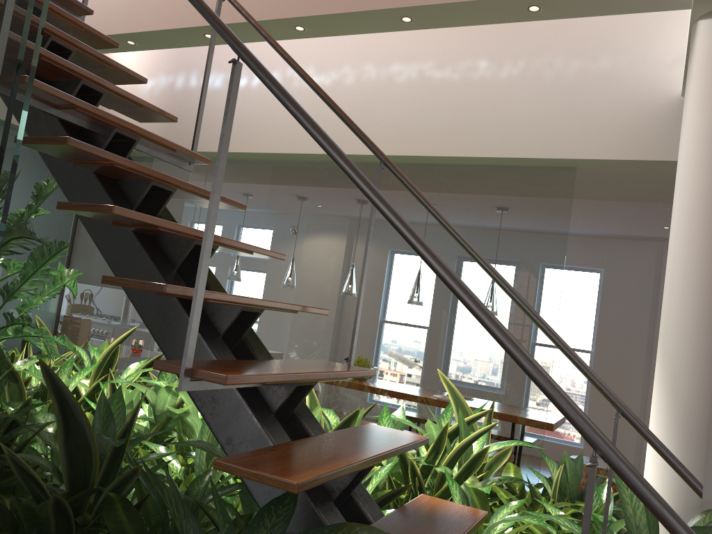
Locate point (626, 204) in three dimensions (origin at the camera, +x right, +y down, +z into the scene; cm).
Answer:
(213, -50, 486)

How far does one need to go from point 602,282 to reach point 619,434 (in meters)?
1.77

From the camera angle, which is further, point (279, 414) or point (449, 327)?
point (449, 327)

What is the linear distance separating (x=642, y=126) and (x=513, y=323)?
44.9 inches

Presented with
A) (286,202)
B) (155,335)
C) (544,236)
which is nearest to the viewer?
(155,335)

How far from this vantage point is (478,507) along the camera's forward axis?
2.32 m

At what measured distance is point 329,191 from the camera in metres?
3.79

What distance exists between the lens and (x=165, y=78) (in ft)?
14.1

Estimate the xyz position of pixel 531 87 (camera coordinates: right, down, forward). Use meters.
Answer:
(0.91, -0.93, 3.19)

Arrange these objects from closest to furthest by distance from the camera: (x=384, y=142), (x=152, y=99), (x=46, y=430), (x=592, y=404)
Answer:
(x=46, y=430) < (x=384, y=142) < (x=152, y=99) < (x=592, y=404)

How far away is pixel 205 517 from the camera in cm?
204

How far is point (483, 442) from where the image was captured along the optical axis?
2.69m

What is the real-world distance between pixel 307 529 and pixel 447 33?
9.34 feet

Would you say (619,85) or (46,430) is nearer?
(46,430)

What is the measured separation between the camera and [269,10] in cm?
301

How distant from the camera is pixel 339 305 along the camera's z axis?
3.65 meters

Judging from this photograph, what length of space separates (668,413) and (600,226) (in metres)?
4.12

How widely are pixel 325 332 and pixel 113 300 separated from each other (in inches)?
68.5

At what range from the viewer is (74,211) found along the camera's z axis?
1533mm

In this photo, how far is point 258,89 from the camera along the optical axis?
394cm

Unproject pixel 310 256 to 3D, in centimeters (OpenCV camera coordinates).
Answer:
(-28, -6, 378)

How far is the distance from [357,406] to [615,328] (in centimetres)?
479
